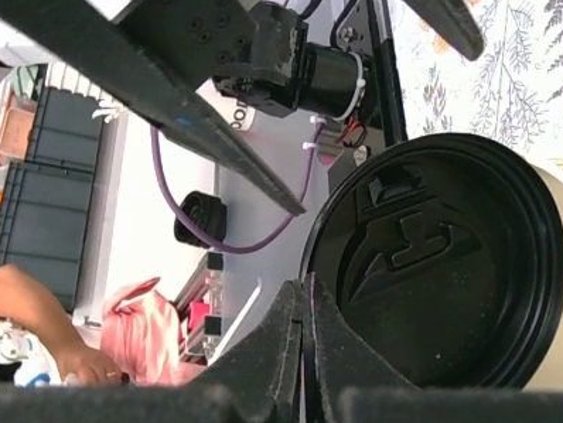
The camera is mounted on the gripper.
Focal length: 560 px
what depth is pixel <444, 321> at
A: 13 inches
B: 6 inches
B
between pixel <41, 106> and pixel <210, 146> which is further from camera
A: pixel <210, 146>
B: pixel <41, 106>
B
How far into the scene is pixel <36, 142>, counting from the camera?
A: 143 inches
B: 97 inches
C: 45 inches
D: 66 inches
B
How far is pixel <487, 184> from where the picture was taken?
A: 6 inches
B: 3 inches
A
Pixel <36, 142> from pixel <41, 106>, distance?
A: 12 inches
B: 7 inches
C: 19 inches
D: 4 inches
B
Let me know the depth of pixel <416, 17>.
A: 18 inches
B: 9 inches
A
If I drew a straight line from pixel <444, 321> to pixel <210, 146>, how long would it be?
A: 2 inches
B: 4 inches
B
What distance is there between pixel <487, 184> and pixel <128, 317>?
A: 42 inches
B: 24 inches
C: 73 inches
A
